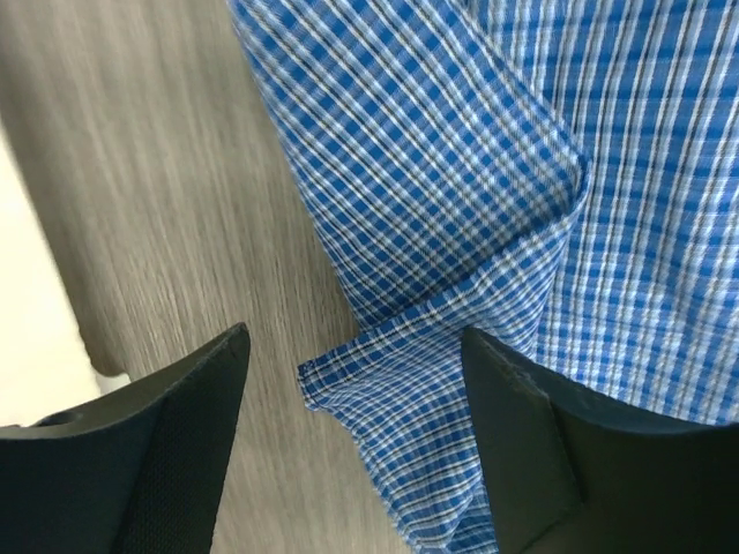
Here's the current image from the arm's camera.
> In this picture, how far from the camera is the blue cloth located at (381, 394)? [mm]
That's 169 millimetres.
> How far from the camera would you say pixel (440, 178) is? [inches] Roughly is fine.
That's 5 inches.
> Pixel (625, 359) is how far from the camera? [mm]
Depth: 155 millimetres.
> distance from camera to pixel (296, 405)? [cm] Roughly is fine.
Approximately 21 centimetres.
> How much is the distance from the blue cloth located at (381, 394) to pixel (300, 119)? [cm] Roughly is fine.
Approximately 10 centimetres.
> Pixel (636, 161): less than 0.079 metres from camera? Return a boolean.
False
